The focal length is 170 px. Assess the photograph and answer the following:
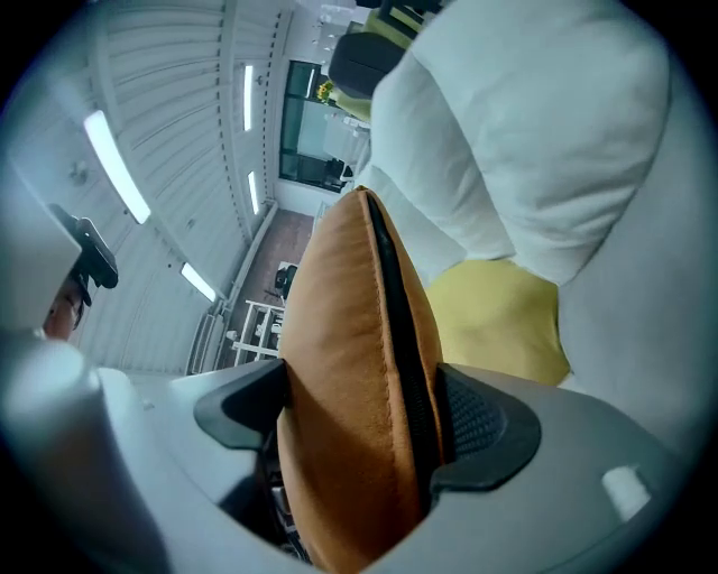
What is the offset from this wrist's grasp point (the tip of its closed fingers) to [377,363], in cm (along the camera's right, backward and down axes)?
(1.6, 2.6, -1.0)

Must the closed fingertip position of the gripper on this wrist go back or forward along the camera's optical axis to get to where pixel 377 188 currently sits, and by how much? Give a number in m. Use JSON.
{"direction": "forward", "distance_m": 0.260}

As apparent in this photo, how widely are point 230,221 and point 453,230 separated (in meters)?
4.641

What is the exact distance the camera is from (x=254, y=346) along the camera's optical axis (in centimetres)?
301.6

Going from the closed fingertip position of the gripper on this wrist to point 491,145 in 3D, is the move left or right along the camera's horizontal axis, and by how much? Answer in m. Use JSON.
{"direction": "right", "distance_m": 0.144}

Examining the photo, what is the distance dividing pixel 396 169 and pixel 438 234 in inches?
6.45

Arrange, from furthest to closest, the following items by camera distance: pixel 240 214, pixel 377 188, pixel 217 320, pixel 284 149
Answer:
pixel 284 149
pixel 240 214
pixel 217 320
pixel 377 188

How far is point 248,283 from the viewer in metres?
3.987

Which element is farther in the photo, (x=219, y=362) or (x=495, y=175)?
(x=219, y=362)

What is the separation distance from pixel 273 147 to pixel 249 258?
3.273m

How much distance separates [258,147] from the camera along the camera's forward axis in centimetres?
335.4

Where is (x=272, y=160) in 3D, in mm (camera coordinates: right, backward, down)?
(-2624, -4148, -3581)

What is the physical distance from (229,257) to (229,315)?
1469mm

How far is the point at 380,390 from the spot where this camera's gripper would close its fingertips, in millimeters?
37

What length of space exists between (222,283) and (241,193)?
2.223 metres

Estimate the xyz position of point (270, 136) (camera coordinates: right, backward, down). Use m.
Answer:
(-2.436, -3.514, -3.962)

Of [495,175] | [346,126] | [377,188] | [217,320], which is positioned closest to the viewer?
[495,175]

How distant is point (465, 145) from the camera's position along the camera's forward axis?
0.156 m

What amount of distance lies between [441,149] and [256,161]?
17.459ft

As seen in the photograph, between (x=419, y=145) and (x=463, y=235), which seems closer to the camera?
(x=419, y=145)

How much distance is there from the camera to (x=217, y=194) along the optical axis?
2540mm

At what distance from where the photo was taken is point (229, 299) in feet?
11.536

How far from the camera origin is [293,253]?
4.633 m

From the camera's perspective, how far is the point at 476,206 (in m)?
0.219

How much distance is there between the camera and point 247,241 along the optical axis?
4.347 m

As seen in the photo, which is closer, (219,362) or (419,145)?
(419,145)

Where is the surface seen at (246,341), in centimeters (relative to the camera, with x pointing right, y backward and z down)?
(-244.3, -315.1, 133.1)
